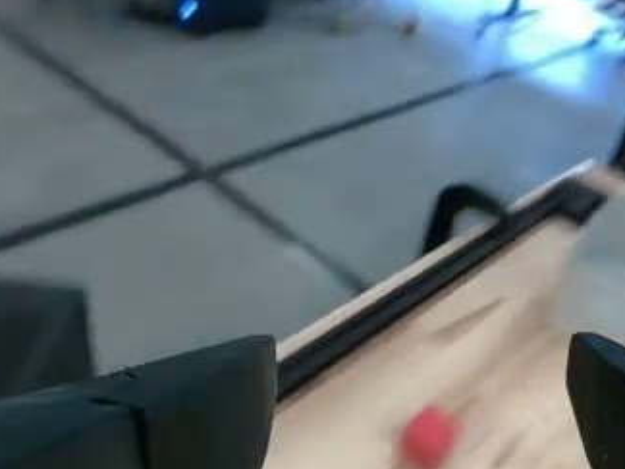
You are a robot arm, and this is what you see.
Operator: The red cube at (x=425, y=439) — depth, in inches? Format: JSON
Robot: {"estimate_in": 17.5}
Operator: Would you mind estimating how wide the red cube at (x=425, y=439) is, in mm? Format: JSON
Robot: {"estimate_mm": 35}
